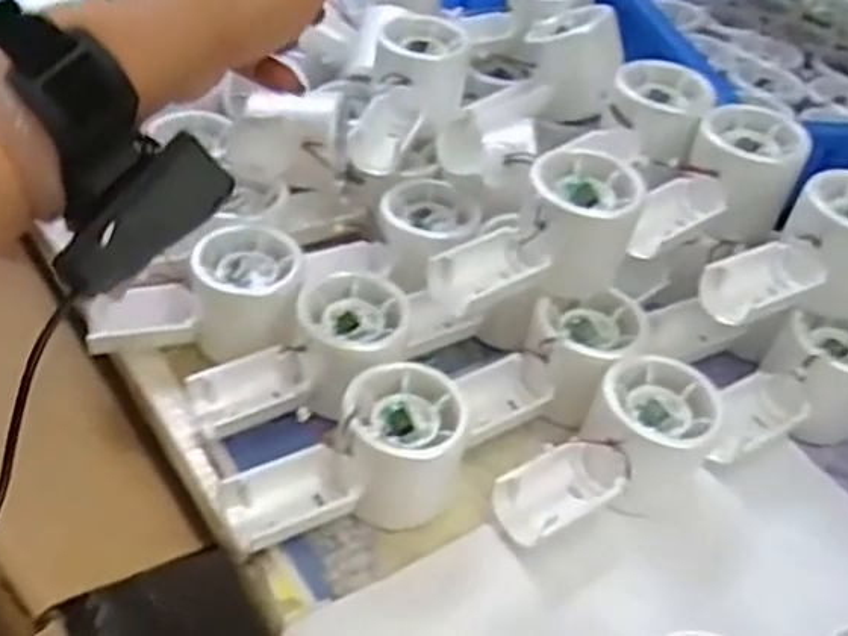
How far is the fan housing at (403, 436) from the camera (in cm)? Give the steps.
Edge pixels: (403, 362), (403, 529)
Actual size ≈ 8.0 cm
Size in pixels = 529 - 362 = 167 px
Focal length ≈ 900 px
Distance = focal length * actual size / size in pixels = 900 * 8.0 / 167 = 43.1 cm
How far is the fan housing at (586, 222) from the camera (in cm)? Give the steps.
Edge pixels: (584, 149), (584, 298)
Actual size ≈ 7.8 cm
Size in pixels = 298 - 149 = 149 px
Distance = focal length * actual size / size in pixels = 900 * 7.8 / 149 = 47.1 cm
